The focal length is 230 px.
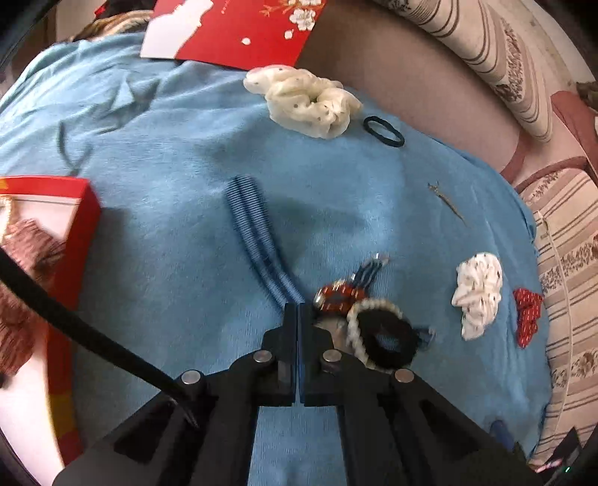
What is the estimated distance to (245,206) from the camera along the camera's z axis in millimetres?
136

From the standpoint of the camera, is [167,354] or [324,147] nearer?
[167,354]

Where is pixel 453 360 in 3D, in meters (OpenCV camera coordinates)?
(0.144, 0.103, 0.158)

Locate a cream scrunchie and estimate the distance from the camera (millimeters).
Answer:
(303,100), 184 millimeters

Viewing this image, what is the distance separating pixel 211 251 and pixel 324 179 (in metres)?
0.106

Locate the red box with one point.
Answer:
[80, 232]

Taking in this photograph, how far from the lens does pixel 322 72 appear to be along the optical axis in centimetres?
29.5

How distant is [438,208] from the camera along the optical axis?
0.227 meters

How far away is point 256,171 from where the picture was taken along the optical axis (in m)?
0.157

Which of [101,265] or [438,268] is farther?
[438,268]

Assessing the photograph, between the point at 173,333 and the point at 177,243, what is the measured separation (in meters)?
0.050

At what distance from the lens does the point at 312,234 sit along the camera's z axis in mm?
153

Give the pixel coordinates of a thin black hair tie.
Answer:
[383, 131]

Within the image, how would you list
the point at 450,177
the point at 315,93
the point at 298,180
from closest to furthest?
the point at 298,180 → the point at 315,93 → the point at 450,177

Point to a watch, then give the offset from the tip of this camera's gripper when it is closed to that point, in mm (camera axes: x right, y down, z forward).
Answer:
[336,297], offset (23, -7, 1)

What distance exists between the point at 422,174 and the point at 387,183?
0.088 meters

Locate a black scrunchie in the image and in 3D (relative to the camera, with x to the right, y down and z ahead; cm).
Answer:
(392, 342), at (5.0, 4.9, 10.6)

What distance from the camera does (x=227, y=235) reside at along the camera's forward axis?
0.131 metres

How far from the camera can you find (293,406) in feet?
0.360

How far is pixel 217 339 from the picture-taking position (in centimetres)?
11.2

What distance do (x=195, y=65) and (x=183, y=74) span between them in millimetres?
32

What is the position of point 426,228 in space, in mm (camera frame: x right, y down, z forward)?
(126, -21, 199)

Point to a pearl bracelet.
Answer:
(353, 328)
